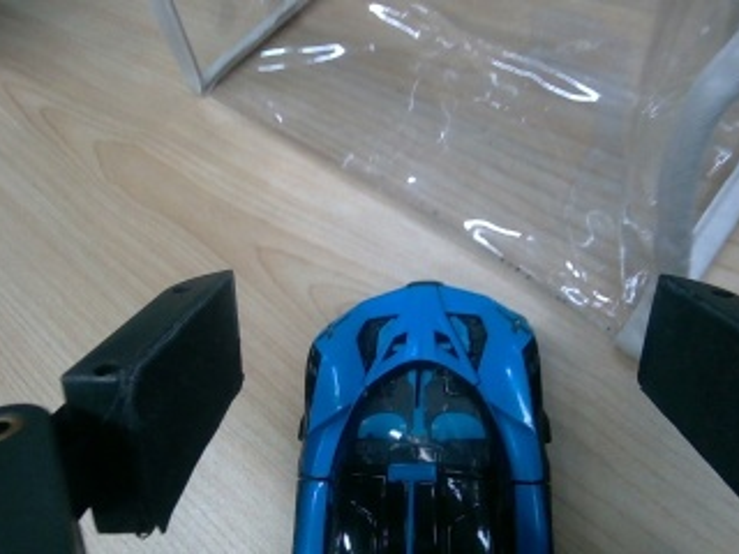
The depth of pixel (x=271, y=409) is 16.8 centimeters.
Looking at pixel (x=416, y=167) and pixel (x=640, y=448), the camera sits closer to pixel (x=640, y=448).
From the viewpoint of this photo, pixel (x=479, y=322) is 14.6 centimeters away.
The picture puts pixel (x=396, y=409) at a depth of 13.2 centimeters.
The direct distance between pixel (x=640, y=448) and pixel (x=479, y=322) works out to 5.8 centimeters.
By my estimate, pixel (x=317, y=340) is 14.8 centimeters from the camera.
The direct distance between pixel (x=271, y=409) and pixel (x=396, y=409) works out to 5.4 centimeters.
